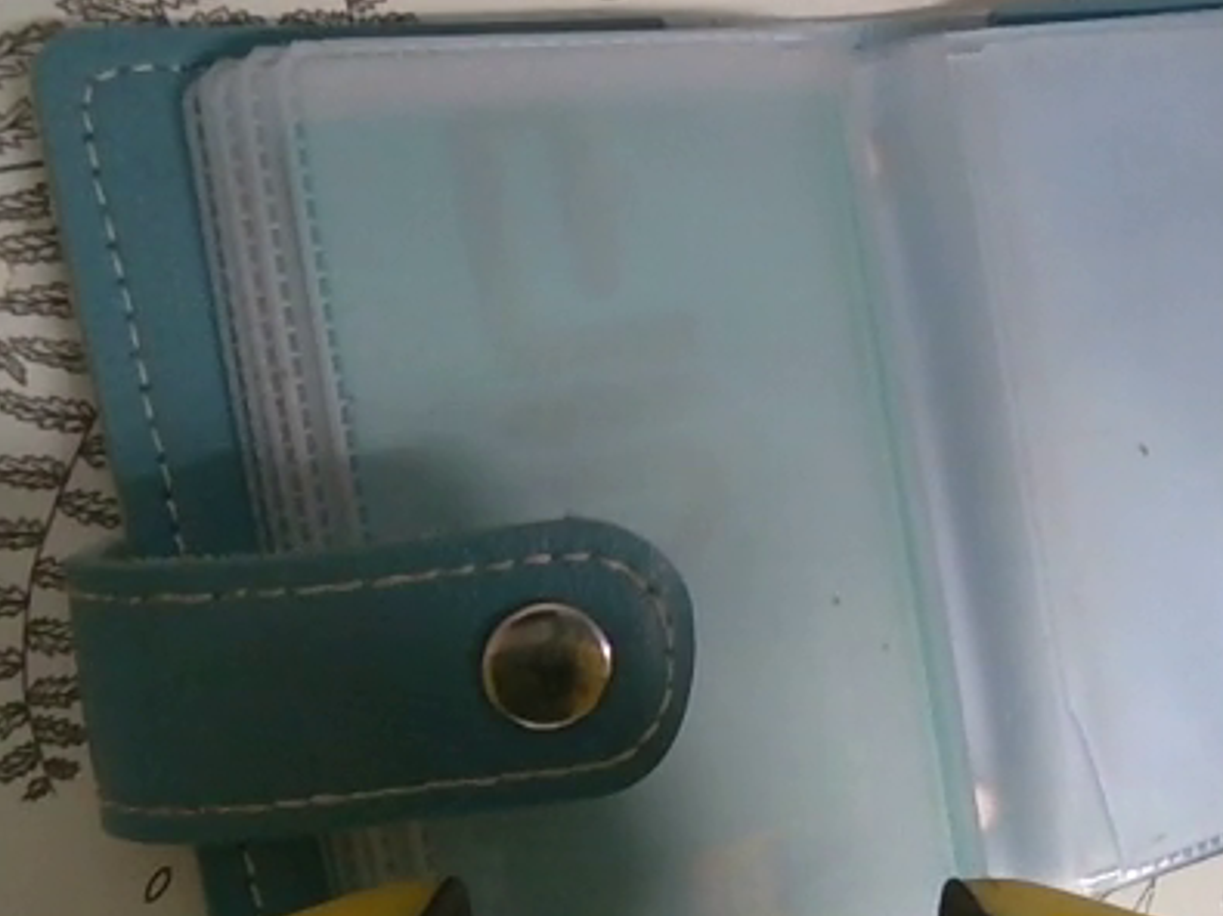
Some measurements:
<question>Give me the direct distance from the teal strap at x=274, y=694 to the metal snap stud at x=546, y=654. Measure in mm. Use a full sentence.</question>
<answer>The distance of the teal strap at x=274, y=694 from the metal snap stud at x=546, y=654 is about 20 mm.</answer>
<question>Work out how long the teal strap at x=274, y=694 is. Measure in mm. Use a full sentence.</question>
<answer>Taking its longest dimension, the teal strap at x=274, y=694 measures about 45 mm.</answer>
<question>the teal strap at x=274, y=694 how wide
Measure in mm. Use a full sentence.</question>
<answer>The breadth of the teal strap at x=274, y=694 is about 21 mm.</answer>
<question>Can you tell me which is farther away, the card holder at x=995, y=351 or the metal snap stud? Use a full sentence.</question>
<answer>Between the card holder at x=995, y=351 and the metal snap stud, the greater distance from the camera belongs to the card holder.</answer>
